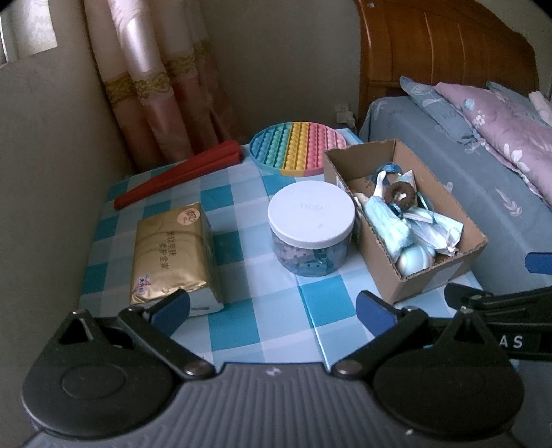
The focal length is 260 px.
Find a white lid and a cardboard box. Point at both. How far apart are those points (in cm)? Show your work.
White lid: pixel (309, 213), depth ~ 27.2 cm
Cardboard box: pixel (347, 168), depth ~ 38.0 cm
Gap across the image ~ 11.0 cm
Depth gap = 38.0 - 27.2 = 10.8 cm
Distance = sqrt(gap across the image**2 + depth gap**2) = sqrt(11.0**2 + 10.8**2) = 15.4 cm
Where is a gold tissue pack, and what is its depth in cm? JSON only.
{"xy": [173, 246], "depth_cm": 27.2}
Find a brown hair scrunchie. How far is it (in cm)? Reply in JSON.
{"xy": [395, 190], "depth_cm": 29.9}
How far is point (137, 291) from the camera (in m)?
0.237
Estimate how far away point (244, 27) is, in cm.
79.8
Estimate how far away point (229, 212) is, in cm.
38.8
